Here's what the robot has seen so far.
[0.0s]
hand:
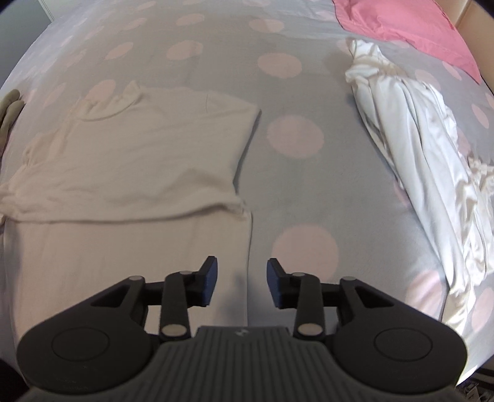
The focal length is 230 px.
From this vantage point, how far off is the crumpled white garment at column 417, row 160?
219 mm.
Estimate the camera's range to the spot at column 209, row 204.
244 mm.
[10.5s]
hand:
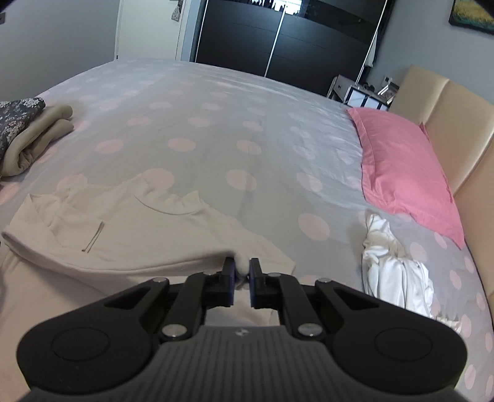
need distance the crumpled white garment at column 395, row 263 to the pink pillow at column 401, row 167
445 mm.
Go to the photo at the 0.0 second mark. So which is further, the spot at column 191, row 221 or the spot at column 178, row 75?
The spot at column 178, row 75.
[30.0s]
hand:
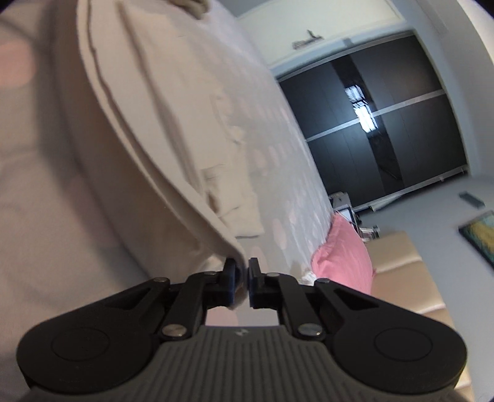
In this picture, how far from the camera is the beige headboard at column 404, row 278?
1067 mm.
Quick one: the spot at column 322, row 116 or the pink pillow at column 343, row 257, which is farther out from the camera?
The spot at column 322, row 116.
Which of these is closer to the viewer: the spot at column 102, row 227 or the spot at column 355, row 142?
The spot at column 102, row 227.
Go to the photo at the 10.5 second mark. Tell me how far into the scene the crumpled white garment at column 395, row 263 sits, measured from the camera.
341 mm.
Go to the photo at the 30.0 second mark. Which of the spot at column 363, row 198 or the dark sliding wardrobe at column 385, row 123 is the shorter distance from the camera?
The dark sliding wardrobe at column 385, row 123.
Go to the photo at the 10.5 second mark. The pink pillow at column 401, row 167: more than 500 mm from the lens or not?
Yep.
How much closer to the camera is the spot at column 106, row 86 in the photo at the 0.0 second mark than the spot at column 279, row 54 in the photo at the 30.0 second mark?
1805 mm.
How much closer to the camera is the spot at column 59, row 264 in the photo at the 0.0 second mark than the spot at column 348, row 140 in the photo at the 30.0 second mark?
2030 mm.
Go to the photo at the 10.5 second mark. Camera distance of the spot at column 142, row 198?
388 mm.
